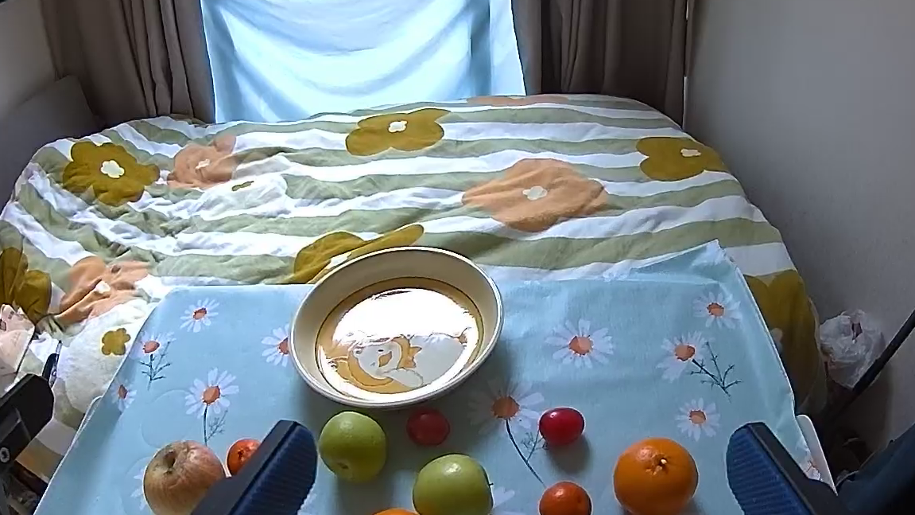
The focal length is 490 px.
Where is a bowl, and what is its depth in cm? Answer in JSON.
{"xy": [395, 325], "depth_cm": 46.1}
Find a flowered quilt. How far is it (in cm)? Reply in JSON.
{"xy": [545, 185], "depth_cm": 99.3}
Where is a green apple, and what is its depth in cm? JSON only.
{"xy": [452, 488], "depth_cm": 29.7}
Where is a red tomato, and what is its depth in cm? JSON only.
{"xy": [426, 427], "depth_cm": 35.9}
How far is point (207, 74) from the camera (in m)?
1.35
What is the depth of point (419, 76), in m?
1.56
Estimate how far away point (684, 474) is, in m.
0.30
